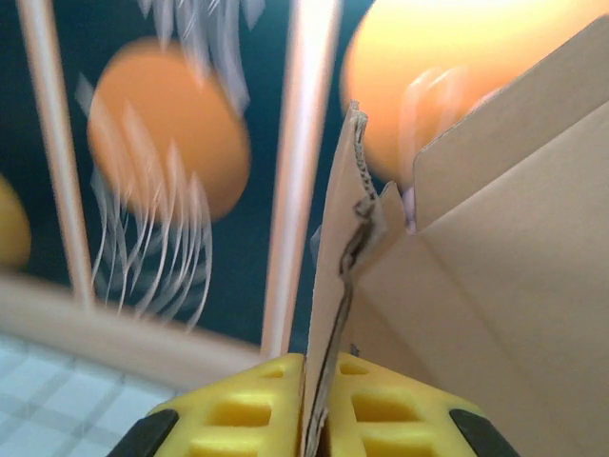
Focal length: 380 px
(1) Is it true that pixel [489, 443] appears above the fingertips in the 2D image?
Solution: no
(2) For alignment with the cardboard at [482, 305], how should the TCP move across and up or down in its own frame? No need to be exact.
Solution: 89 mm right and 47 mm down
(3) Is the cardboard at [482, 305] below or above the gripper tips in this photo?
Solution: above
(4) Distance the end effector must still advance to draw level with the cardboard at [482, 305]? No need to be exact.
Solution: around 87 mm
